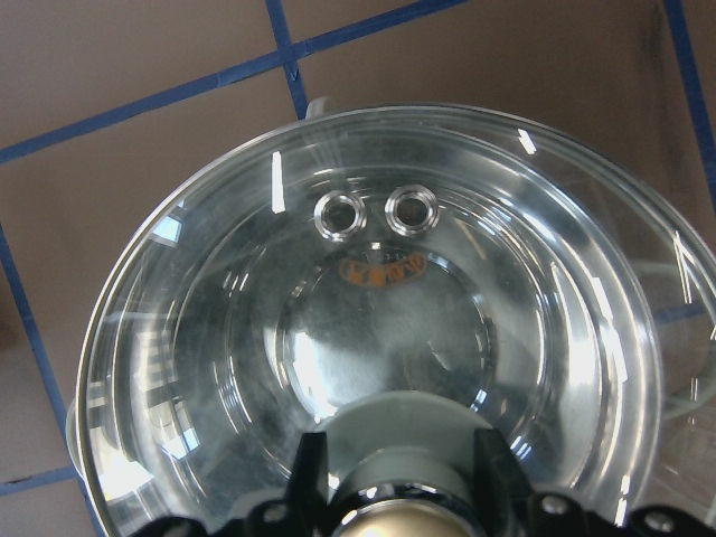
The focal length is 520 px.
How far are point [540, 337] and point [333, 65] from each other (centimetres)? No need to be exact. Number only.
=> 22
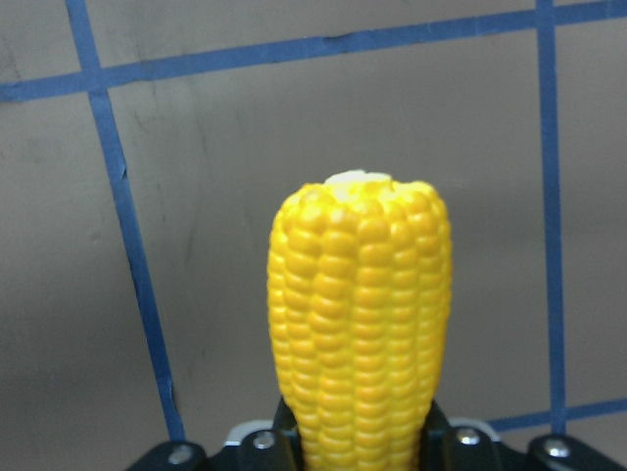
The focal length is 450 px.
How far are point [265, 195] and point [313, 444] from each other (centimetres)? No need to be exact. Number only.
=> 15
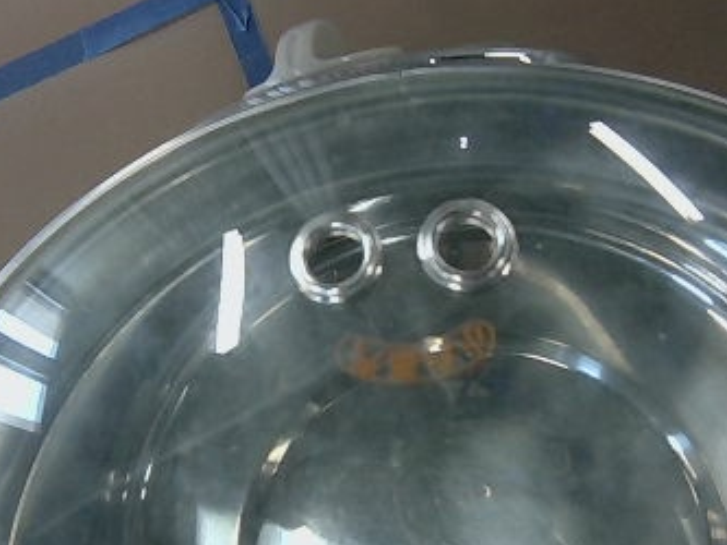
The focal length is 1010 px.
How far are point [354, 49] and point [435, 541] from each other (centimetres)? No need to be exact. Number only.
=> 15
